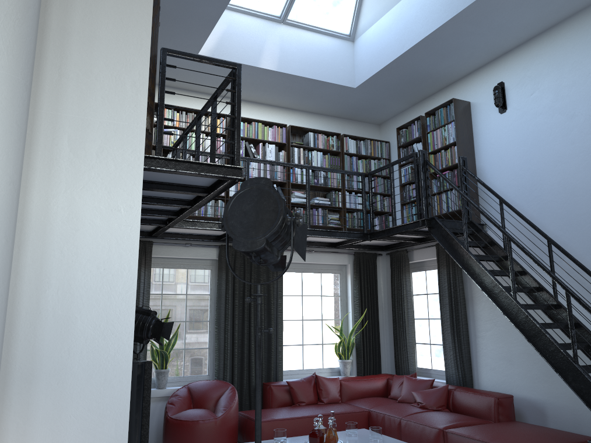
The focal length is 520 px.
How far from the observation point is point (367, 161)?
7.92m

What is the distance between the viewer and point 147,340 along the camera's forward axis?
5.63 meters

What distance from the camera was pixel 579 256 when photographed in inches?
204

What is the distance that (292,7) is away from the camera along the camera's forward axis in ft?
21.7

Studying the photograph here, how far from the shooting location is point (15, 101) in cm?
161

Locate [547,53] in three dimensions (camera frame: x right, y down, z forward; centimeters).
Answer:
(279, -186, 564)

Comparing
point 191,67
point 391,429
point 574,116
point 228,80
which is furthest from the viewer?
point 191,67

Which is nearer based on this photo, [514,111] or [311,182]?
[514,111]

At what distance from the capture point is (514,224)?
5918 millimetres

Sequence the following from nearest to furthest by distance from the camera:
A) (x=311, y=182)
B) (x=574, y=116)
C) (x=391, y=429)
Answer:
(x=574, y=116), (x=391, y=429), (x=311, y=182)

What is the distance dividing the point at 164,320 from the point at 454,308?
11.7ft

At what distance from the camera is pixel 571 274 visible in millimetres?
5246

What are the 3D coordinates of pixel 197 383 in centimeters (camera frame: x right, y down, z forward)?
(-117, 193, 626)

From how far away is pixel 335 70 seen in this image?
6.98m

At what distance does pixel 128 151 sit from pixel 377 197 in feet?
20.3

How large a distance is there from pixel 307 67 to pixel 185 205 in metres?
3.02

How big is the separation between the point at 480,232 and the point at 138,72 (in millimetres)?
4851

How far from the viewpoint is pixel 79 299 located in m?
1.85

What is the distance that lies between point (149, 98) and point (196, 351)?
3994mm

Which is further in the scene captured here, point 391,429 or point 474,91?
point 474,91

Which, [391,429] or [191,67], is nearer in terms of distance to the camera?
[391,429]

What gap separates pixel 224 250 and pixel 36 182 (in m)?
5.05

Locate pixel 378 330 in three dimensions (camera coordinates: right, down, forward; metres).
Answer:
(1.23, 1.60, 7.67)
